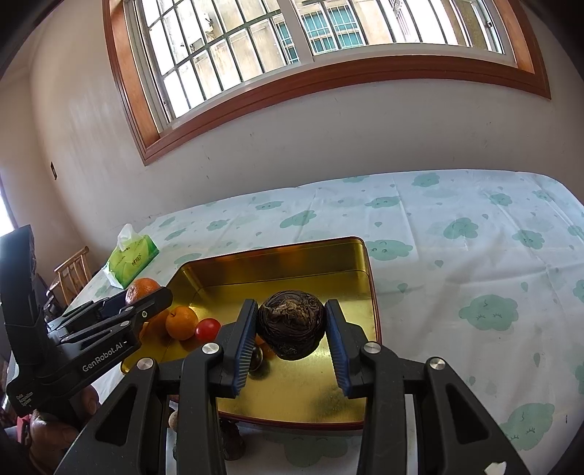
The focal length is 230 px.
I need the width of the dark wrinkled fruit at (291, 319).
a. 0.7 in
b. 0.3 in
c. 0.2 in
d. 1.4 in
d. 1.4 in
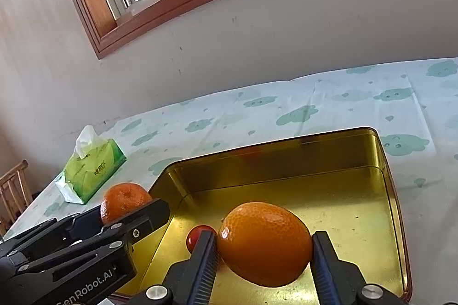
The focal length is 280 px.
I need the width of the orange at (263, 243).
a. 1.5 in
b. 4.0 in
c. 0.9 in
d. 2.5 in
a. 1.5 in
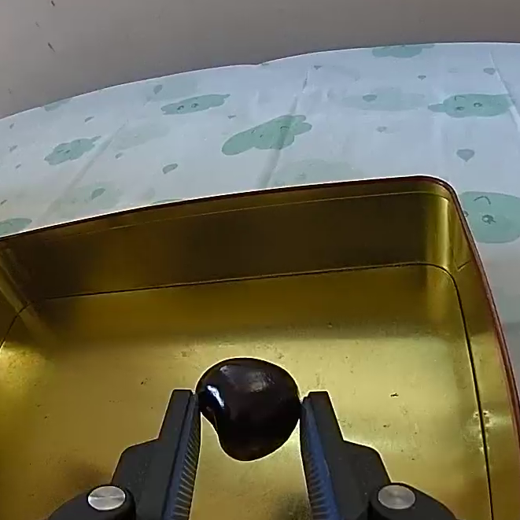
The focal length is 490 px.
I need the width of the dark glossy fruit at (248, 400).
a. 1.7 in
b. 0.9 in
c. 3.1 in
b. 0.9 in
